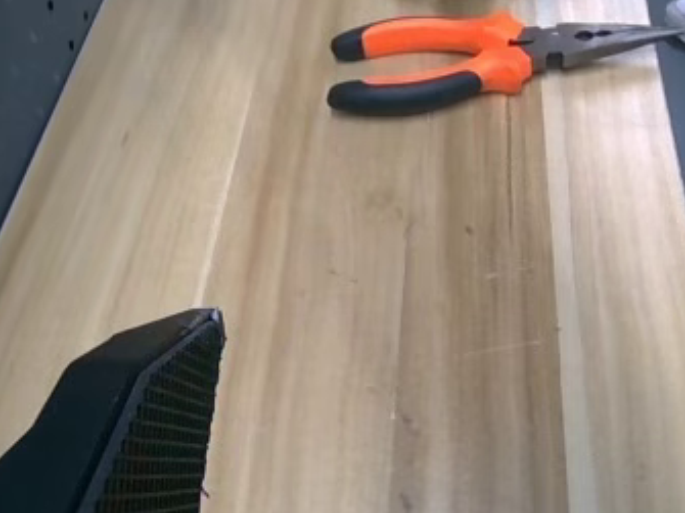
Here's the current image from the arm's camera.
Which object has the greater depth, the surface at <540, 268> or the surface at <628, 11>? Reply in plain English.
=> the surface at <628, 11>
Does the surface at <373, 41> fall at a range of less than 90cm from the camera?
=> yes
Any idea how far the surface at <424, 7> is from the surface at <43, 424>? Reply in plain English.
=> About 37.9cm.
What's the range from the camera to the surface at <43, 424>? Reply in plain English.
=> The depth is 7.3cm.
